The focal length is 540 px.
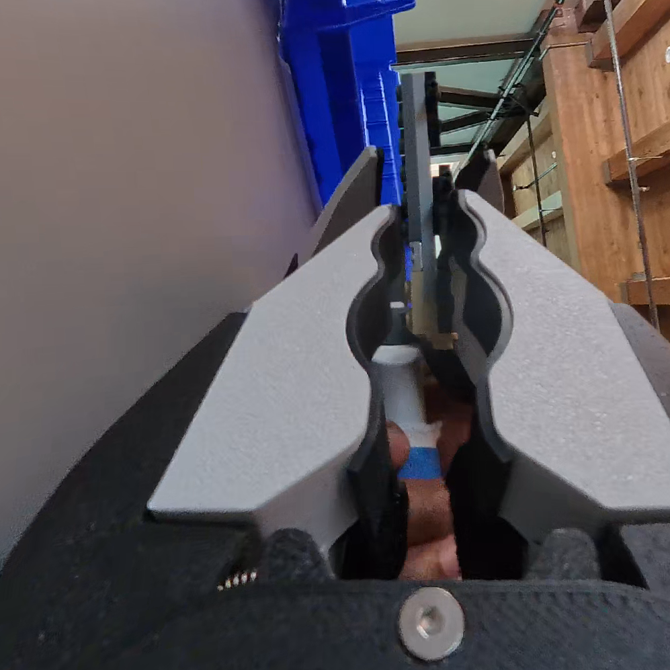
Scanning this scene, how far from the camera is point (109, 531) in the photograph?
0.235 feet

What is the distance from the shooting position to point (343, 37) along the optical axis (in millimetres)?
379

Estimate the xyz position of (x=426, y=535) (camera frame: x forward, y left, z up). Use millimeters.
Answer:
(198, -35, -67)

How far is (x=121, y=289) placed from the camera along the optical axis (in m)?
0.126

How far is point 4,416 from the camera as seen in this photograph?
0.294ft

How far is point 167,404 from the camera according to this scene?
85mm

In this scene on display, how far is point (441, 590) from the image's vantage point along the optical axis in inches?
2.21

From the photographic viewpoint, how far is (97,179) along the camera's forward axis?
0.391 feet

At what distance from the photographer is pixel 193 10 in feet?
0.625

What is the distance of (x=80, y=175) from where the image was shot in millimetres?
112
